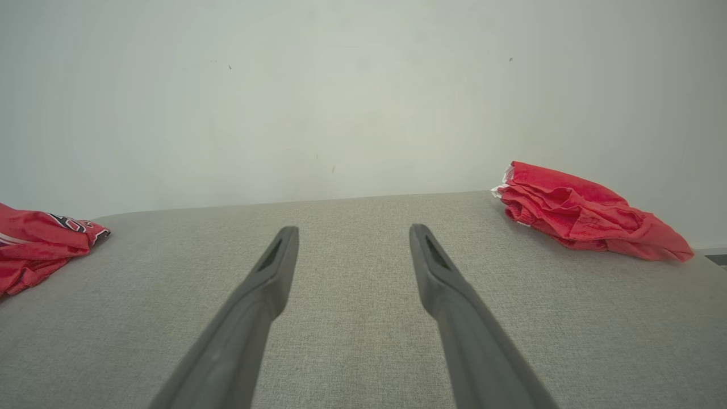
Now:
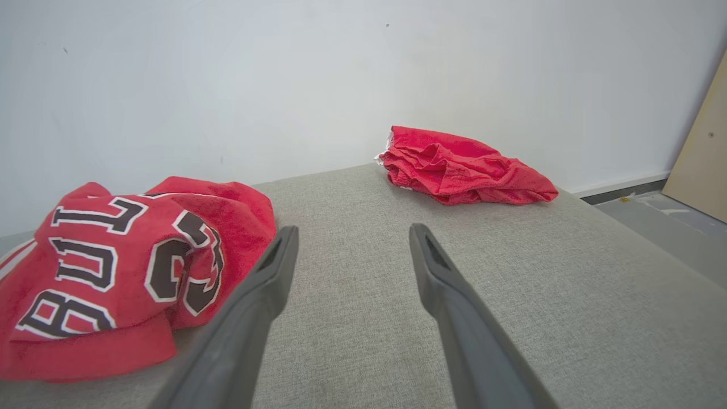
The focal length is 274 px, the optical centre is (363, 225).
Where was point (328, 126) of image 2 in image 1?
[435, 150]
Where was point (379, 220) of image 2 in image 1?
[499, 253]
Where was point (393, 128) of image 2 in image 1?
[513, 163]
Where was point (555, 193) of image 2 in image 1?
[690, 254]
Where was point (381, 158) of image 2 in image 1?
[500, 191]
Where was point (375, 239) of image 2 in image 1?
[497, 270]
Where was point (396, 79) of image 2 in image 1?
[511, 111]
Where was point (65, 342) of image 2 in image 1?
hidden
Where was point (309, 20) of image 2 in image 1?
[437, 54]
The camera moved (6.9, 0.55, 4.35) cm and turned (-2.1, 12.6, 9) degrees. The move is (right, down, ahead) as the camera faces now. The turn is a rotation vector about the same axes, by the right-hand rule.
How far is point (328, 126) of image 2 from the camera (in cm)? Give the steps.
Match in image 1: (435, 150)
Lens distortion: small
Without the rotation = (435, 150) rotated by (2.1, -12.6, -9) degrees = (361, 136)
Parallax in x = 361 - 328 = 33 px
Pixels from centre = 361 - 363 = -2 px
Depth = (focal length × move right - pixels from centre × move ahead) / parallax = (274 × 6.9 - (-2) × 4.35) / 33 = (1890.6 - (-8.7)) / 33 = 1899.3 / 33 = 57.6 cm
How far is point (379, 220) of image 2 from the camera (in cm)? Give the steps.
Match in image 1: (499, 253)
Lens distortion: small
Without the rotation = (499, 253) rotated by (2.1, -12.6, -9) degrees = (432, 226)
Parallax in x = 432 - 379 = 53 px
Pixels from centre = 432 - 363 = 69 px
Depth = (focal length × move right - pixels from centre × move ahead) / parallax = (274 × 6.9 - 69 × 4.35) / 53 = (1890.6 - 300.15) / 53 = 1590.45 / 53 = 30.0 cm
